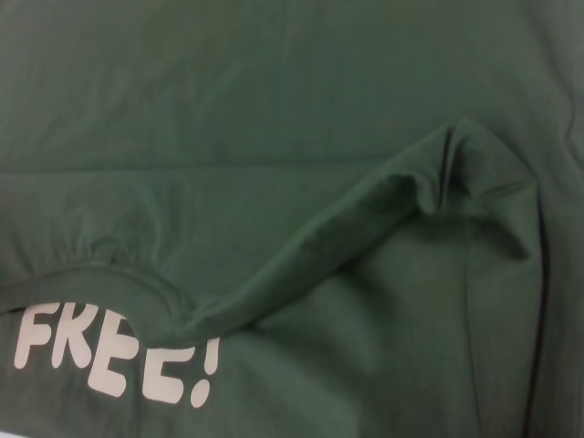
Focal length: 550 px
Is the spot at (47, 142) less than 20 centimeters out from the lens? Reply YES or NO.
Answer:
NO.
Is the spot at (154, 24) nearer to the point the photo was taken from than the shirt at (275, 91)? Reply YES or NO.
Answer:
NO.
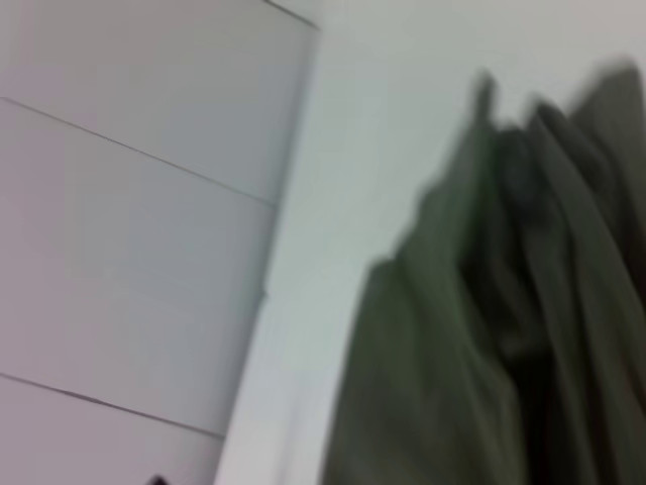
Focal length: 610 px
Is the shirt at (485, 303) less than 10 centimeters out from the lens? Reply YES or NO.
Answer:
NO.
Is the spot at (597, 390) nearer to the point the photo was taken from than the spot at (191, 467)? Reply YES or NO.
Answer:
YES.
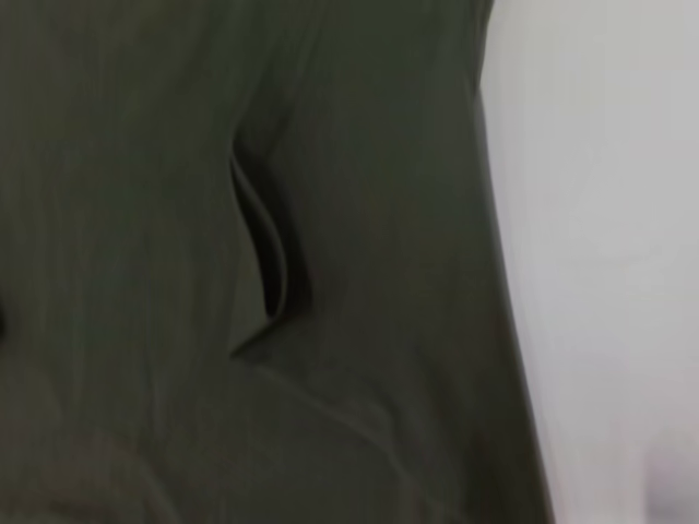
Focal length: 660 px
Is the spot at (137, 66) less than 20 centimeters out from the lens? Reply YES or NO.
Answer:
NO.
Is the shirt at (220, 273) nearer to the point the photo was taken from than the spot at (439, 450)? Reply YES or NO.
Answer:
NO.
